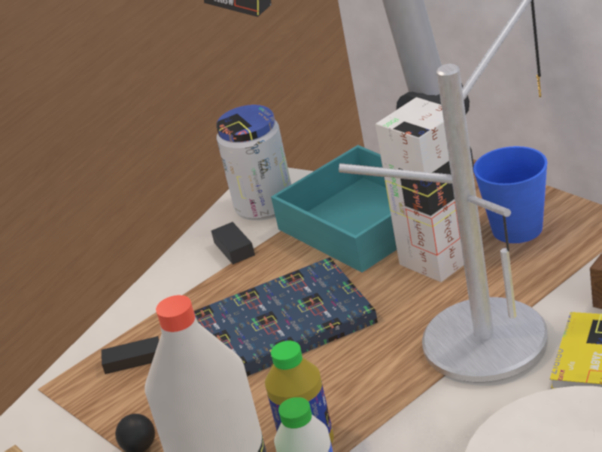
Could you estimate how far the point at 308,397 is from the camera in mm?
1344

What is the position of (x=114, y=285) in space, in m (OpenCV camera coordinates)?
(-0.447, 0.141, 3.185)

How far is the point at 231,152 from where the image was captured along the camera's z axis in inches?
68.48

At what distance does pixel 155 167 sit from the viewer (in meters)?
3.633

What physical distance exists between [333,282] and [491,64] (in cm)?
56.7

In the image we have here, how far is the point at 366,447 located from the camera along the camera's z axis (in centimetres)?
138.4

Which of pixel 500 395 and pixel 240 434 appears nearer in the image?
pixel 240 434

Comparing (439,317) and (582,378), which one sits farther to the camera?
(439,317)

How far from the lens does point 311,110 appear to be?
12.285 feet

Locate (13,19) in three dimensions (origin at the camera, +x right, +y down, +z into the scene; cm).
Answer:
(-102.3, -73.4, 473.5)

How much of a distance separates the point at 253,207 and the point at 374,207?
6.38 inches

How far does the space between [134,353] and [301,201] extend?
33.5 cm

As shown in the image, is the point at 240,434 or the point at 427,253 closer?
the point at 240,434

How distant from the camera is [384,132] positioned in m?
1.532

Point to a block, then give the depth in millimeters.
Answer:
(129,355), 1564 millimeters

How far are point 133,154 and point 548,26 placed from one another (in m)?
1.978

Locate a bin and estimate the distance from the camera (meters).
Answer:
(342, 209), 1.768 meters

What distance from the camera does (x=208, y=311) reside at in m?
1.602

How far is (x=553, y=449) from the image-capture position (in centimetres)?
132.6
